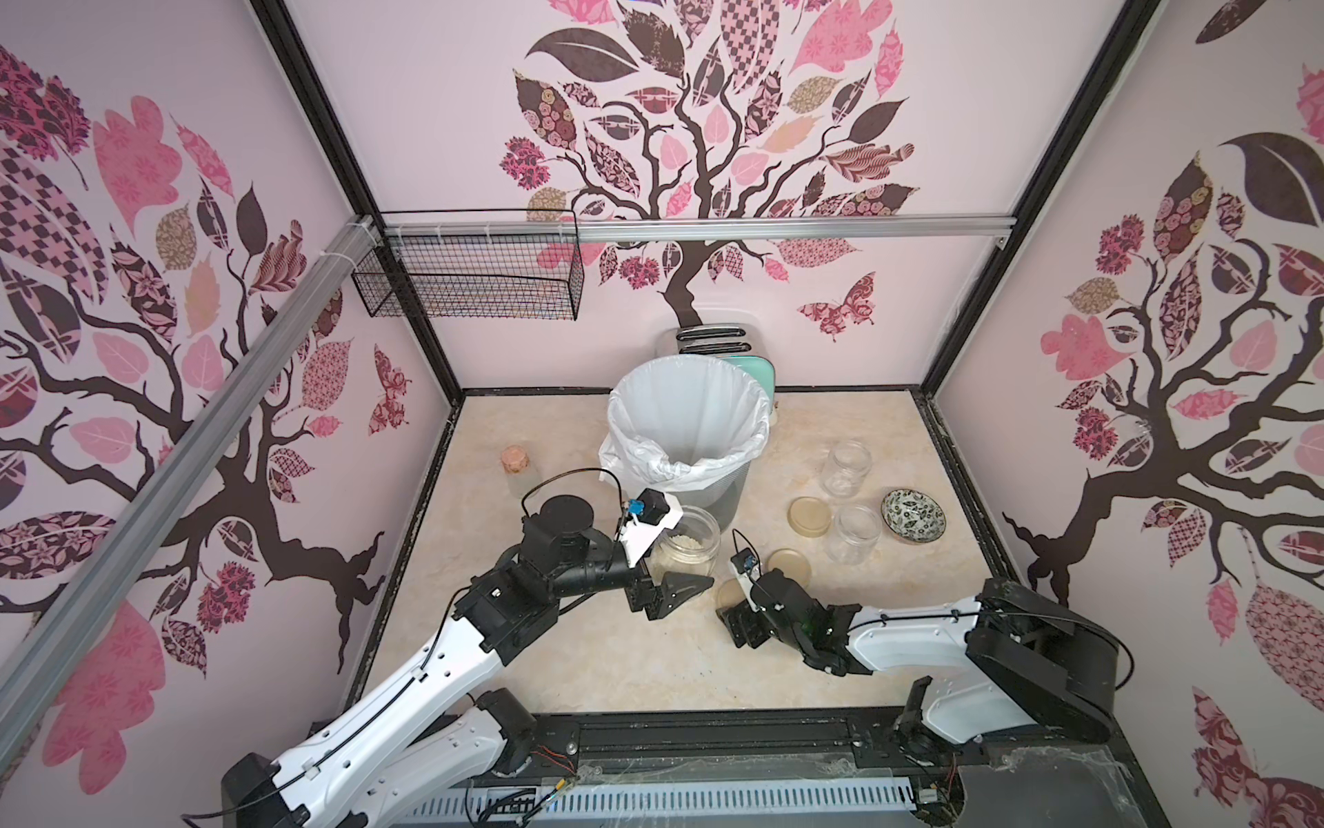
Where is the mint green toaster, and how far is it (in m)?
(743, 346), 1.076 m
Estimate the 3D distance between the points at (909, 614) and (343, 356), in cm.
95.2
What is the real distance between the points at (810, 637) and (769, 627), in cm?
9.1
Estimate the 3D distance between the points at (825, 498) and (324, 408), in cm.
92.8
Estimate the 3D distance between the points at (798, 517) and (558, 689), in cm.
53.1
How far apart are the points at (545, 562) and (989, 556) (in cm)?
88.8
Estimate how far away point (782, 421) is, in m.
1.170
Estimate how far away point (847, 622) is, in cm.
64.9
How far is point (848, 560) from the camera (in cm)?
95.7
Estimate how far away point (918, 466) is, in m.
1.098
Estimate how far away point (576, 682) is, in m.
0.824
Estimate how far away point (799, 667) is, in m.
0.832
